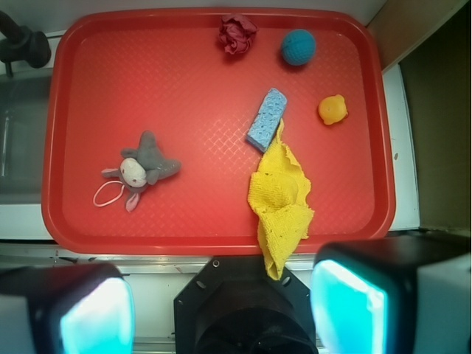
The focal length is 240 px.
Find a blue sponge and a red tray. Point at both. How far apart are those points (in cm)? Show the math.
Blue sponge: pixel (267, 120), depth ≈ 27.2 cm
Red tray: pixel (148, 44), depth ≈ 29.9 cm
Gap in the image plane ≈ 17.8 cm
Depth gap = 29.9 − 27.2 = 2.7 cm
Straight-line distance = √(gap in the image plane² + depth gap²) = √(17.8² + 2.7²) = 18.0 cm
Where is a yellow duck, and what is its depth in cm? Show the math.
Position in the image: (332, 110)
Opposite edges: (318, 114), (345, 105)
Apparent size = √((345 − 318)² + (114 − 105)²) = 28 px
Actual size ≈ 3.2 cm
Depth = focal length × actual size ÷ apparent size = 240 × 3.2 ÷ 28 = 27.4 cm
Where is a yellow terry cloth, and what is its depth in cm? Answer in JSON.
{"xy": [280, 200], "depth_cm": 25.3}
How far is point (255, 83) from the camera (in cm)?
29.9
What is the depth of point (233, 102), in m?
0.296
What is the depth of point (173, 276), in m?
0.278
